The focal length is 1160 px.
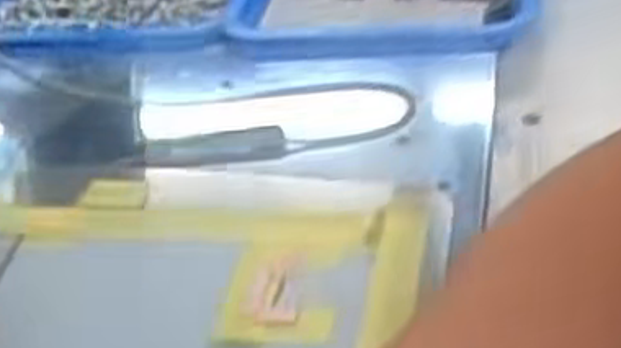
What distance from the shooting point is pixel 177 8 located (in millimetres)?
862

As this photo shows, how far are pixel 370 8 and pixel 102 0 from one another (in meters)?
0.21

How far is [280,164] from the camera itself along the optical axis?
2.210ft

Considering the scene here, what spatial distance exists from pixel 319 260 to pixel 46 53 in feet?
1.05

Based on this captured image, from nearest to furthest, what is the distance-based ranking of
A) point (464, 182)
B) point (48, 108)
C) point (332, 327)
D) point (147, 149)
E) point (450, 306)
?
point (450, 306)
point (332, 327)
point (464, 182)
point (147, 149)
point (48, 108)

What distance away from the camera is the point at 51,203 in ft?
2.18

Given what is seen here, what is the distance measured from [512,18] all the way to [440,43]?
0.05 m

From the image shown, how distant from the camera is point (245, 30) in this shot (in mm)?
794

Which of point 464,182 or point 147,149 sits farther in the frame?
point 147,149

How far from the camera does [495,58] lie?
2.432ft

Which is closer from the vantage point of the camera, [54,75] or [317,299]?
[317,299]

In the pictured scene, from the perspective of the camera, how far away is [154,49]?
787 mm

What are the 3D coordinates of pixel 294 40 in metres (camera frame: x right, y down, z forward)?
(-0.010, -0.090, 0.777)

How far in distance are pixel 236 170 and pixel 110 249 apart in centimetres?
8.7

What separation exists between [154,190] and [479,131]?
19.6 cm

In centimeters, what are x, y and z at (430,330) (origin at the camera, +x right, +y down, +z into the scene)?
(4.0, 5.2, 38.6)

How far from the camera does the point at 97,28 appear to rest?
841 millimetres

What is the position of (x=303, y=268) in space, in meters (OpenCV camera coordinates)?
(-0.004, 0.048, 0.594)

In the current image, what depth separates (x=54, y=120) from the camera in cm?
76.4

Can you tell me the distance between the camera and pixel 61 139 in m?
0.74

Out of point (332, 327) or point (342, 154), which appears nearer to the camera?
point (332, 327)

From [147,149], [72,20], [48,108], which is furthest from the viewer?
[72,20]

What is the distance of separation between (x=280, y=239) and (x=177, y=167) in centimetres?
10.0
